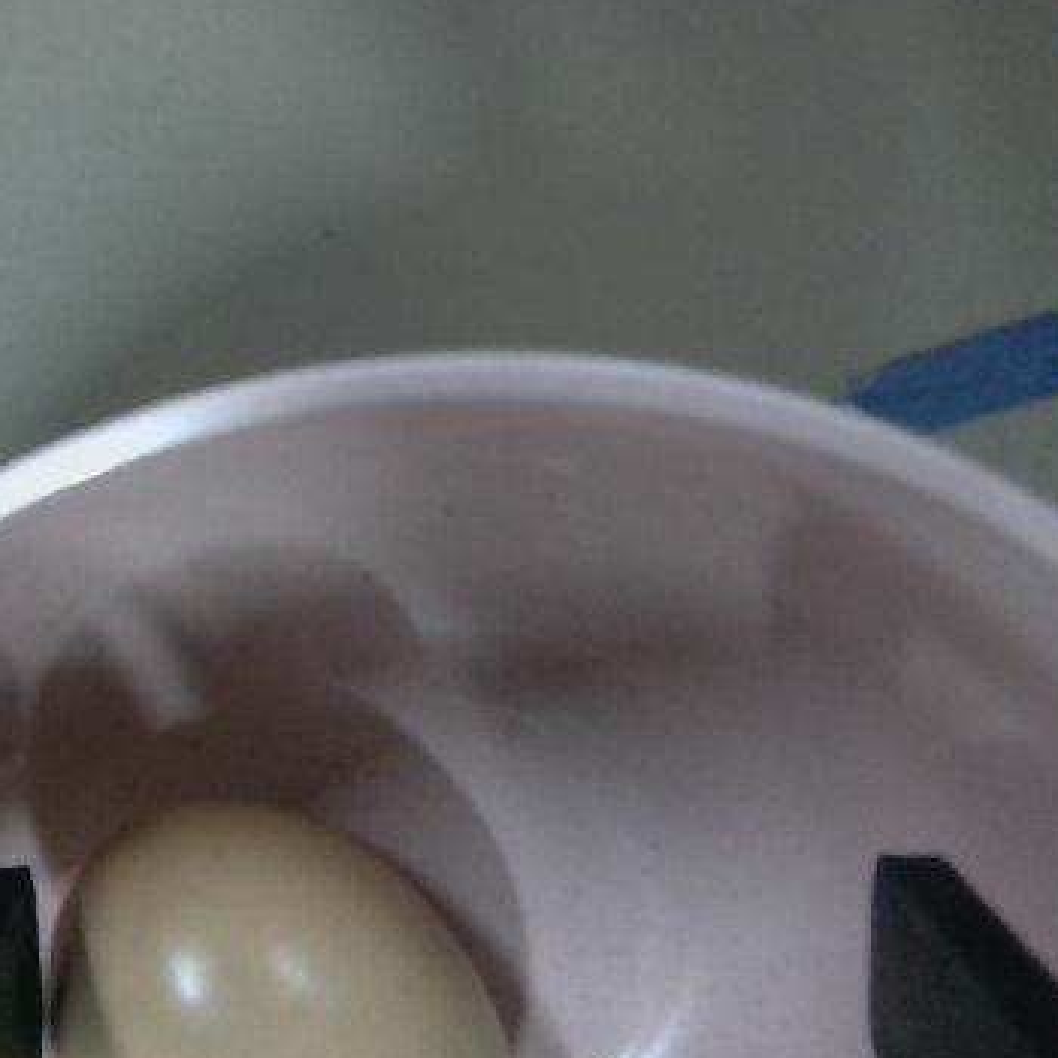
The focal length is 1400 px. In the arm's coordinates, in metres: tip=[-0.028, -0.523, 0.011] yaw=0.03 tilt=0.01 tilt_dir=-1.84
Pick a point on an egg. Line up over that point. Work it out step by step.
Egg: at (285, 968)
Where the gripper would land: (443, 902)
Offset right in the image ≈ -0.018 m
Offset up in the image ≈ 0.004 m
Image right, in the arm's axes = (cos(yaw), sin(yaw)) = (cos(0.03), sin(0.03)) = (1.000, 0.030)
Image up, in the arm's axes = (-sin(yaw), cos(yaw)) = (-0.030, 1.000)
Move = offset right * image right + offset up * image up = -0.018 * (1.000, 0.030) + 0.004 * (-0.030, 1.000) = (-0.018, 0.003) m
New position = tip + move = (-0.028, -0.523) + (-0.018, 0.003) = (-0.046, -0.520) m
Distance to move = sqrt((-0.018)^2 + 0.003^2) = 0.018 m
Lined up before the move (within 0.02 m)? 0.018 < 0.02, so yes
